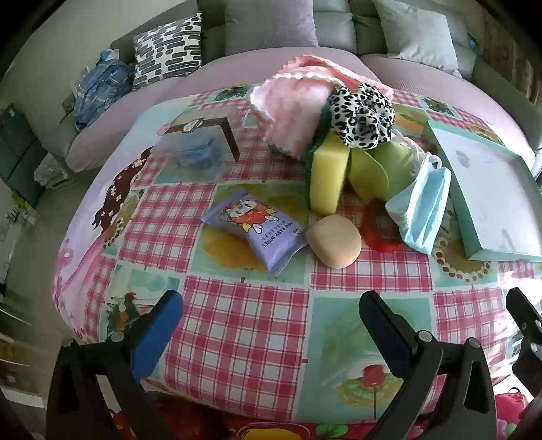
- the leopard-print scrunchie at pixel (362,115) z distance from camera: 13 centimeters.
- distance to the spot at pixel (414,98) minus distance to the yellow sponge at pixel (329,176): 16 centimeters.
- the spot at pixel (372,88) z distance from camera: 15 centimeters.
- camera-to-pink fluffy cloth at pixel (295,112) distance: 17 centimeters.
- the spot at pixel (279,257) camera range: 18 centimeters.
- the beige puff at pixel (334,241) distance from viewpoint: 17 centimeters.
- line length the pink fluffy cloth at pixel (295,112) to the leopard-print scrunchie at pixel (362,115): 7 centimeters.
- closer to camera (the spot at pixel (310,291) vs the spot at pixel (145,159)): The spot at pixel (310,291).
